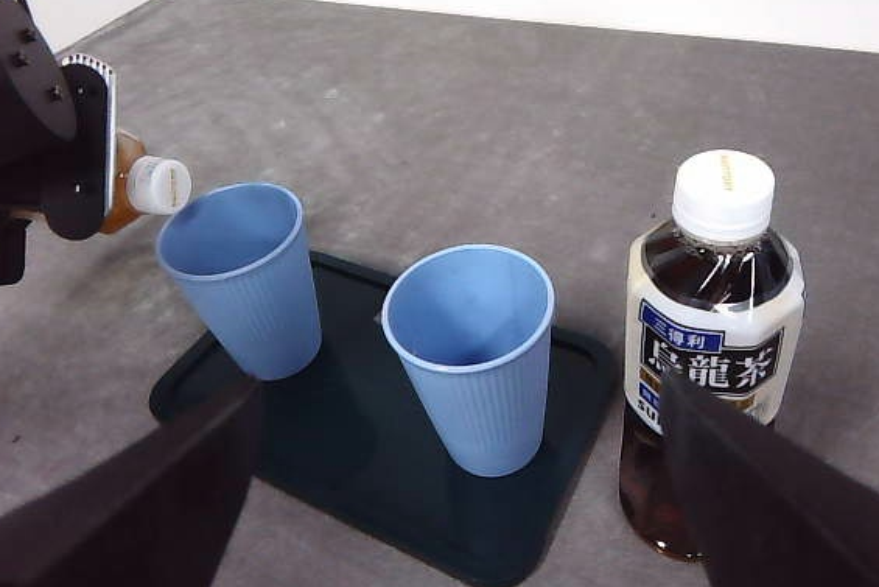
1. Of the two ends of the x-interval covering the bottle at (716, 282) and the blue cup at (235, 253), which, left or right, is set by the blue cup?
Left
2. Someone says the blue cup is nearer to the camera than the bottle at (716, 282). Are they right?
No
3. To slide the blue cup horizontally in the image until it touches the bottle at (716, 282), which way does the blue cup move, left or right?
Right
